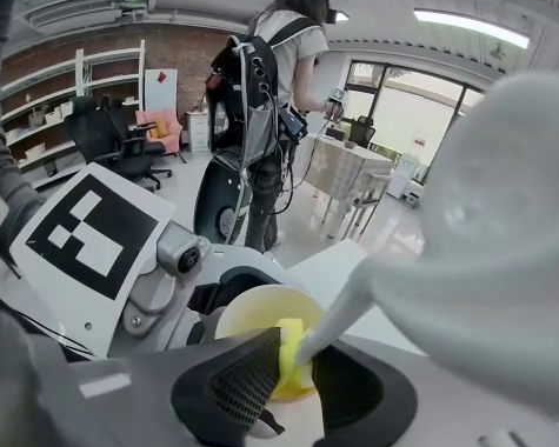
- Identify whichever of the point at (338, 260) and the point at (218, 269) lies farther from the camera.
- the point at (338, 260)
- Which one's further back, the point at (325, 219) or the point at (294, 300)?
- the point at (325, 219)
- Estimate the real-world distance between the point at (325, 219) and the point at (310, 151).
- 0.69 metres
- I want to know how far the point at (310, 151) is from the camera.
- 1.53 metres
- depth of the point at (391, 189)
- 2.88 metres
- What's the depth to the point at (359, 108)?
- 3.41 metres
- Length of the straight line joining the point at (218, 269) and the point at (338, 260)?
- 0.23 metres
